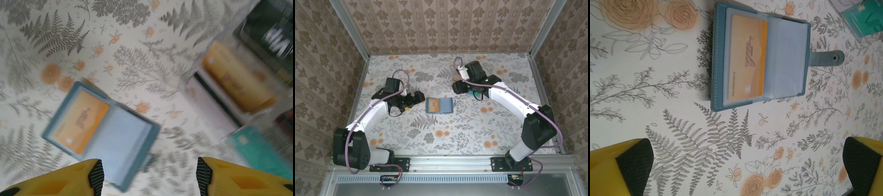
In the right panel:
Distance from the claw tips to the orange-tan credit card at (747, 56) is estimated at 128 millimetres.
